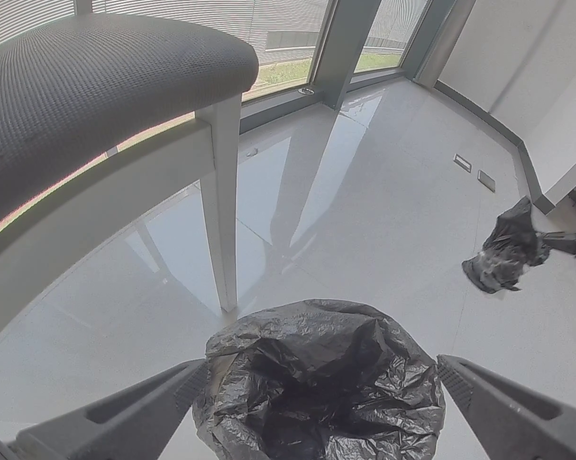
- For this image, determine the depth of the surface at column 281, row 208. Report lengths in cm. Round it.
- Approx. 66 cm.
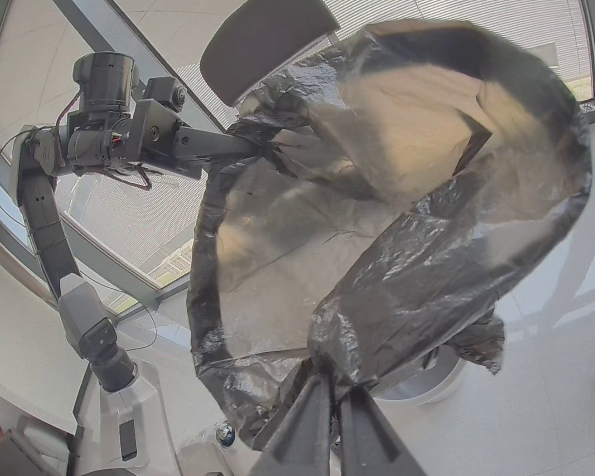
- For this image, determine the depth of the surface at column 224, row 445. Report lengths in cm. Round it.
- Approx. 31 cm.
